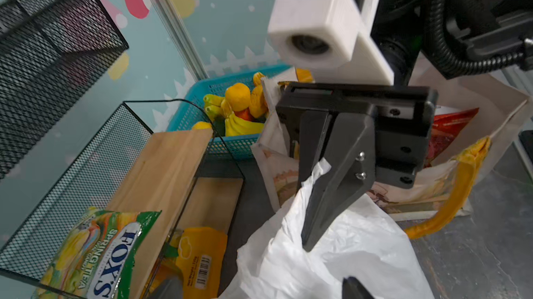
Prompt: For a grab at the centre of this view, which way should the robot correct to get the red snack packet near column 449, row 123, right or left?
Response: right

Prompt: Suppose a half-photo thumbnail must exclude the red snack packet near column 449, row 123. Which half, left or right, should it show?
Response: left

